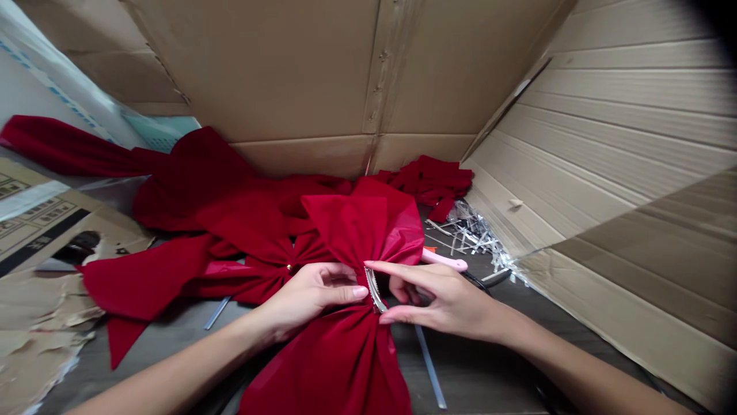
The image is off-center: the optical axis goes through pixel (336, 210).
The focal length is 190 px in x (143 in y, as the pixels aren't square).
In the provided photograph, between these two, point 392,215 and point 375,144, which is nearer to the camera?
point 392,215

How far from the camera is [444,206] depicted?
44.0 cm

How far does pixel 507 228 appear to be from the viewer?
346 mm

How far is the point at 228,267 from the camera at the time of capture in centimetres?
26.6

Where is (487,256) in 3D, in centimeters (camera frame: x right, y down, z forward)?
(27.4, 11.2, 33.7)

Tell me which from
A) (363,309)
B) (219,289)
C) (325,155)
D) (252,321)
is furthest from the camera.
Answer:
(325,155)

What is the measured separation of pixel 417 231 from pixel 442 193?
248mm

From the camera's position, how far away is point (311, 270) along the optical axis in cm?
22.1

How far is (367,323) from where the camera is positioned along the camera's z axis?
0.19m

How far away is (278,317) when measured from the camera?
0.575 feet

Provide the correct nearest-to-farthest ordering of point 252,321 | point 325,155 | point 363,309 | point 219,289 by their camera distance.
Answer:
point 252,321 < point 363,309 < point 219,289 < point 325,155

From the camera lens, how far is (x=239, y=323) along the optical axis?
0.18 metres

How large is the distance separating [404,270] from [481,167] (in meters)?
0.43

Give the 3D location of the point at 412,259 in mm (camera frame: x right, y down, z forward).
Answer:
(107, 92, 262)

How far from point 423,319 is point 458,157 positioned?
0.52m

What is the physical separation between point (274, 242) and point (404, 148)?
43.4 centimetres

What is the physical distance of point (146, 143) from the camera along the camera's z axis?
39.1cm

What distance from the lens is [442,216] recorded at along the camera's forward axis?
0.42 metres

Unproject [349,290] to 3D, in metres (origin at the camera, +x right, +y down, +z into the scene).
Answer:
(0.014, 0.116, 0.203)

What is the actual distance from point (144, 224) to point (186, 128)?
0.841 ft

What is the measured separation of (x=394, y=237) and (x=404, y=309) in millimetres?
116

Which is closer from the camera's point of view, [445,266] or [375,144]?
[445,266]

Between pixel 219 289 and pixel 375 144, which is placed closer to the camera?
pixel 219 289
